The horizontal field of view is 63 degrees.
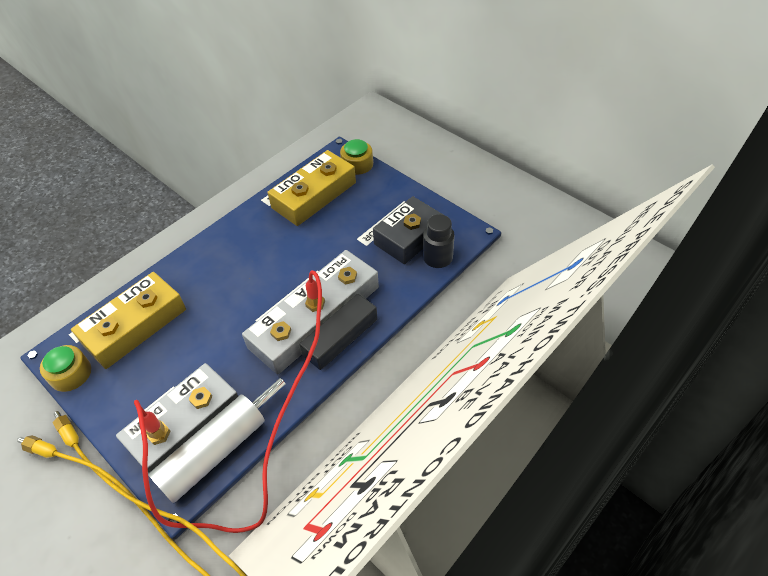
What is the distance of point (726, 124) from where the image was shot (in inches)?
25.13

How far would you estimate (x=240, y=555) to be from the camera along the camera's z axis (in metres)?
0.525

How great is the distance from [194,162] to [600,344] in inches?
57.97

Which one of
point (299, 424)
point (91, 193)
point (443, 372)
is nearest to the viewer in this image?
point (443, 372)

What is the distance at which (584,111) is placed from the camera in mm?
749

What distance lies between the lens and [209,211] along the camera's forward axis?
83.8 cm

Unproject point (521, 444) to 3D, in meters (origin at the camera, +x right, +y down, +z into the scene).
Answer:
(0.135, 0.154, 0.618)

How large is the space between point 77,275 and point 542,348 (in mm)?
1782

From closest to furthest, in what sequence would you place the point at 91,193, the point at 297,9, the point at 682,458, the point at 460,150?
the point at 460,150, the point at 297,9, the point at 682,458, the point at 91,193

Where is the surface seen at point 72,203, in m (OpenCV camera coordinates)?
(-1.015, -0.275, 2.050)

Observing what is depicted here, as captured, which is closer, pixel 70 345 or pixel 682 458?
pixel 70 345

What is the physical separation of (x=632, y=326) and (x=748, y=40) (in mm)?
683

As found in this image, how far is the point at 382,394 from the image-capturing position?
66.1 cm

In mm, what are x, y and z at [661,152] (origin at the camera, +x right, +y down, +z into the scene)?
(313, -153, 710)

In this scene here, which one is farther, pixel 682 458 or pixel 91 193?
pixel 91 193

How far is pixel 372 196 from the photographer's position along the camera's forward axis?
0.830 m

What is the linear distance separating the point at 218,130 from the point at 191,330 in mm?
940

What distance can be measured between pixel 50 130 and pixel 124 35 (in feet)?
3.016

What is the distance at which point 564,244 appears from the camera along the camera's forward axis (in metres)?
0.779

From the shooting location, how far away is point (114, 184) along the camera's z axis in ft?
6.885

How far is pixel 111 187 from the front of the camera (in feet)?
6.857

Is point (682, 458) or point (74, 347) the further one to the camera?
point (682, 458)

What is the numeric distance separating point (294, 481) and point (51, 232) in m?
1.705
